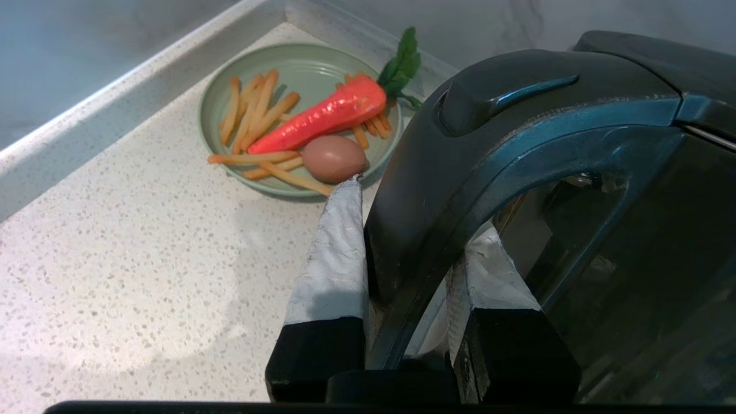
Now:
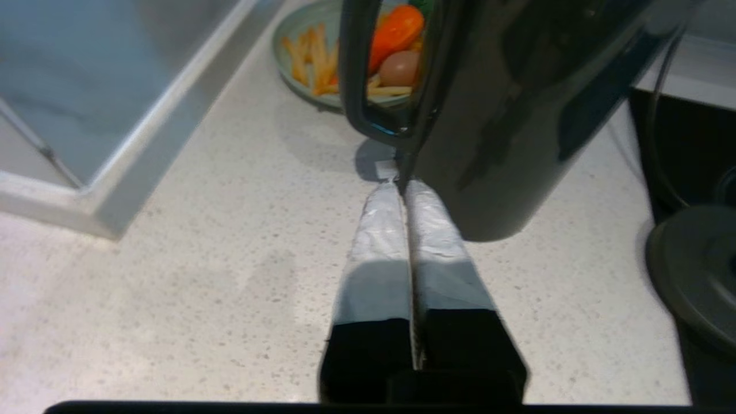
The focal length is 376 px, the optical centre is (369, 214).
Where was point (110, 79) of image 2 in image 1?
out of view
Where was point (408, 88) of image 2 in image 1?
[322, 185]
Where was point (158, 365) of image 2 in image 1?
out of view
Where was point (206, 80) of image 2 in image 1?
[117, 111]
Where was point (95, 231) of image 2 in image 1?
out of view
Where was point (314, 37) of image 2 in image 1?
[263, 87]
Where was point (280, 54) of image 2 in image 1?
[217, 102]
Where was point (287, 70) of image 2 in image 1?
[217, 121]
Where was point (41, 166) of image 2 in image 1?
out of view
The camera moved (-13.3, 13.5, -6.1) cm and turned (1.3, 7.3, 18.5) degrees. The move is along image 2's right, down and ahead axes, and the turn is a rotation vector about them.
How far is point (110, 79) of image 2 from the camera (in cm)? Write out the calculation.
Match in image 1: out of view, so can't triangulate
Depth by eye ≈ 27.6 cm
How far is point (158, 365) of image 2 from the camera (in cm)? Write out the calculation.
Match in image 1: out of view, so can't triangulate
Depth by eye ≈ 26.0 cm
